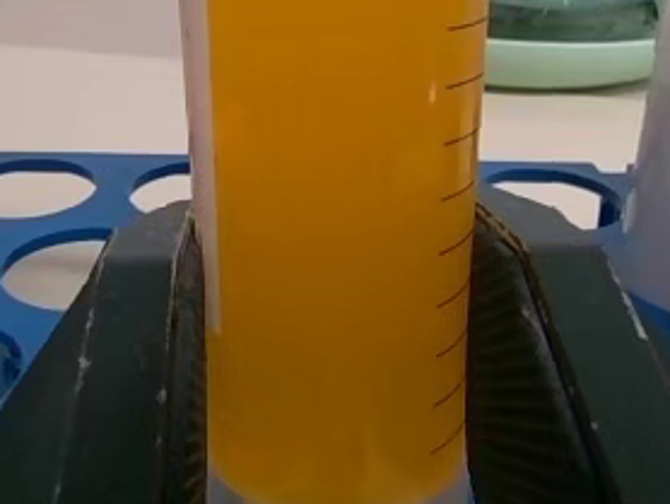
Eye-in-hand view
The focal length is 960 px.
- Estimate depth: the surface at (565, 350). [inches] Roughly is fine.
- 3 in
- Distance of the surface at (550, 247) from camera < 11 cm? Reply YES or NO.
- YES
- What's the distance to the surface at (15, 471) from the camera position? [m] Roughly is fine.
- 0.06 m
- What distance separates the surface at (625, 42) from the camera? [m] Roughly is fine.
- 0.44 m
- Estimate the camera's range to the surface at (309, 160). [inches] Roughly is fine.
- 3 in
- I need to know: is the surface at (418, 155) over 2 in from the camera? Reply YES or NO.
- YES
